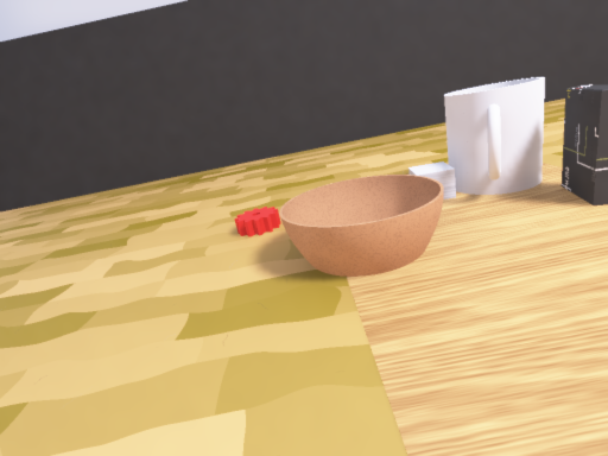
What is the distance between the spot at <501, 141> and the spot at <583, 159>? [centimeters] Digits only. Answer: 6.5
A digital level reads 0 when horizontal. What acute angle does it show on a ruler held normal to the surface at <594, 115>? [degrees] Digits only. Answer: 0
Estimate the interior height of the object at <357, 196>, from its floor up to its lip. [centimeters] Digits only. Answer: 4.0
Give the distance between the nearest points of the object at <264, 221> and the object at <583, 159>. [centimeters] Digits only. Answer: 27.1
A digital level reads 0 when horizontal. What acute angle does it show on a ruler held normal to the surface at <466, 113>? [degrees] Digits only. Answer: 0
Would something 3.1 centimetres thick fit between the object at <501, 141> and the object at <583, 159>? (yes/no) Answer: no
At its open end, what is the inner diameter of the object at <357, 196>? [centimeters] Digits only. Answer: 12.0
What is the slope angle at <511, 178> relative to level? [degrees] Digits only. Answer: 90
